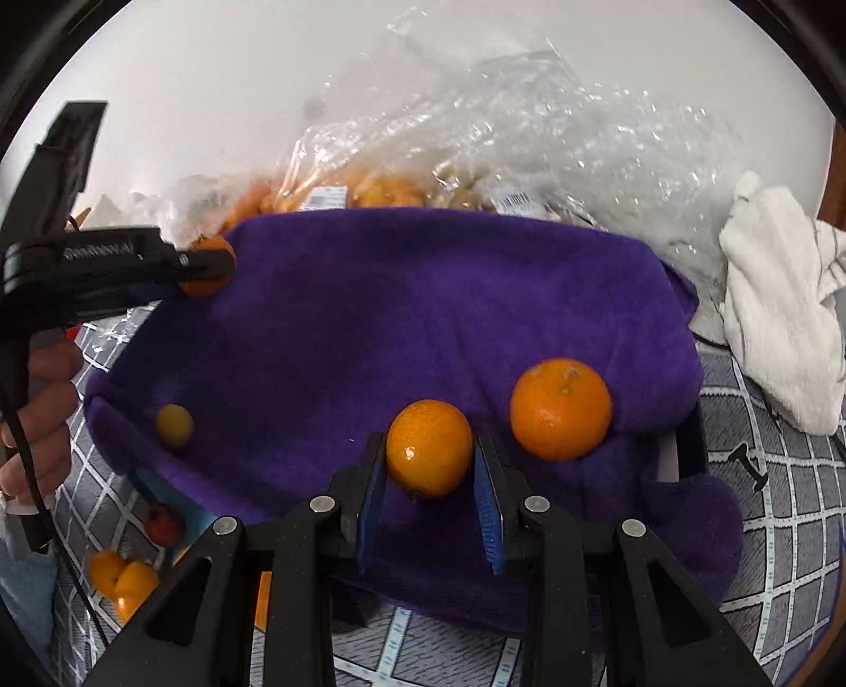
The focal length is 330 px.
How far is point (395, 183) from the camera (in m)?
0.265
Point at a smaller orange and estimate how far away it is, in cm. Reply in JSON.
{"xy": [430, 437], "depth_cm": 10.3}
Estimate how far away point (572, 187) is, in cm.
21.4
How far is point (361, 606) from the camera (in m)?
0.097
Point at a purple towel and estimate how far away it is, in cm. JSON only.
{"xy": [350, 316], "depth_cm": 19.2}
